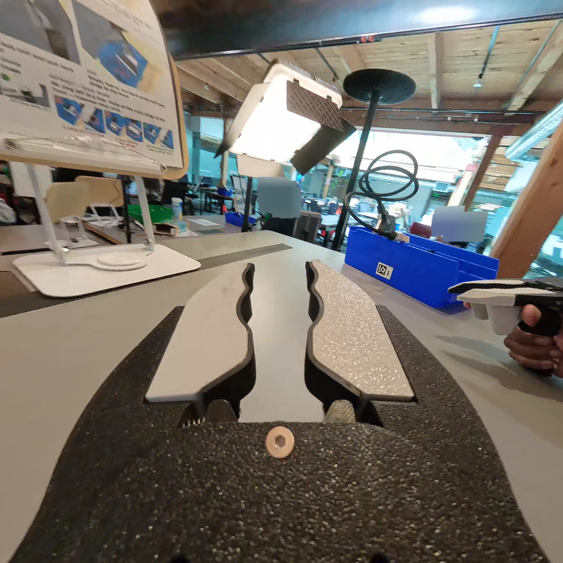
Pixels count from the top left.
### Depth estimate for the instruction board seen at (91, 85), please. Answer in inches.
13.4 in

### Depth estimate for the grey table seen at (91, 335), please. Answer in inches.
9.6 in

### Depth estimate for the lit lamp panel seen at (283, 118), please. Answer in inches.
23.7 in

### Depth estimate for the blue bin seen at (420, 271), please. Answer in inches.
19.2 in

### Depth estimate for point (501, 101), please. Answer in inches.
173.3 in

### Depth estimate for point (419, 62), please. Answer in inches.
149.5 in

